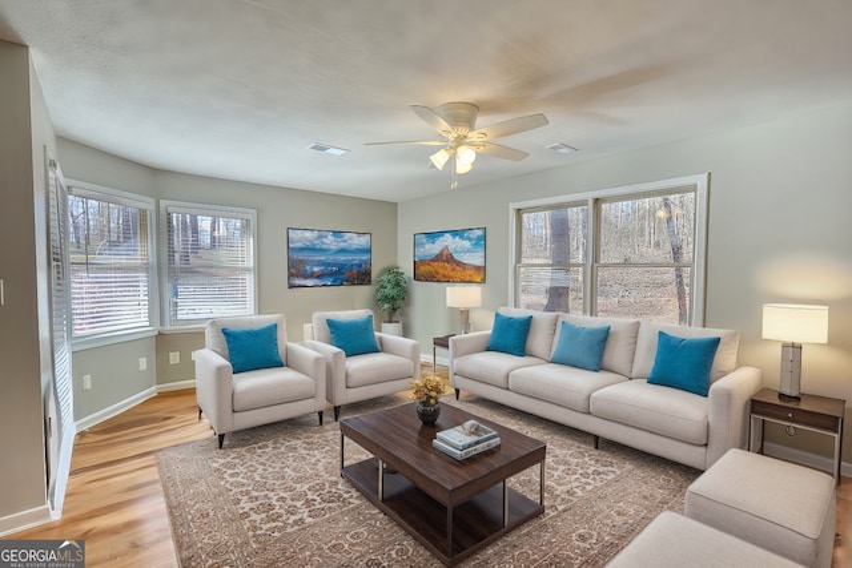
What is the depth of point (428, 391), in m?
2.662
